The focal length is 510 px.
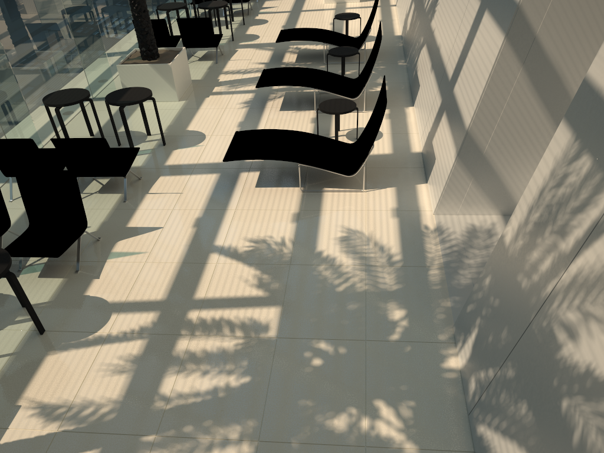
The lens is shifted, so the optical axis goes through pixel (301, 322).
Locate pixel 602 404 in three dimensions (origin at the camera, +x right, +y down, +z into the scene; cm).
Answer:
(145, 40, 249)

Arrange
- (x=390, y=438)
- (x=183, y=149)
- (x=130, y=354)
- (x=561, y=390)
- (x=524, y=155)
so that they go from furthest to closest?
(x=183, y=149) → (x=524, y=155) → (x=130, y=354) → (x=390, y=438) → (x=561, y=390)

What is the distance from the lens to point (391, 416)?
13.4ft

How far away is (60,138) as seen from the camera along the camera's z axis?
6.25 m

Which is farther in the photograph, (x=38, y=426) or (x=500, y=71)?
(x=500, y=71)

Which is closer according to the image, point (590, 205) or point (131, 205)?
point (590, 205)

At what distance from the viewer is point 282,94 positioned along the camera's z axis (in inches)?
372

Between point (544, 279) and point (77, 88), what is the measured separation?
24.8 feet

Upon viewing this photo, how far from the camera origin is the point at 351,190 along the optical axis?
263 inches

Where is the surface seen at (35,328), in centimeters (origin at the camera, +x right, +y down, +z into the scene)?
(-262, 7, 505)

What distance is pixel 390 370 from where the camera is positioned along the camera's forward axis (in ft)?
14.5

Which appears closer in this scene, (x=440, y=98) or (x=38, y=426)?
(x=38, y=426)

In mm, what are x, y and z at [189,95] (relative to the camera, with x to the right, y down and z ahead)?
(-2102, -4234, 9620)

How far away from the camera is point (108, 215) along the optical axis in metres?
6.57

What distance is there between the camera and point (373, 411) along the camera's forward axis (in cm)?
413

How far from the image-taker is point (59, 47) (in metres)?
8.62

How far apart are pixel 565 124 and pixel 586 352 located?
1612 millimetres

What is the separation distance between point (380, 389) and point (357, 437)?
1.70ft

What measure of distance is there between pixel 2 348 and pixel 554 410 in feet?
15.4

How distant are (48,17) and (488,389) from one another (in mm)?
8903

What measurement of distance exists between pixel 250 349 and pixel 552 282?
2584mm

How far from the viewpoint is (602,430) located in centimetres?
245

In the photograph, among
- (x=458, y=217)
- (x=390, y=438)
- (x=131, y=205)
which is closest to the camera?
(x=390, y=438)
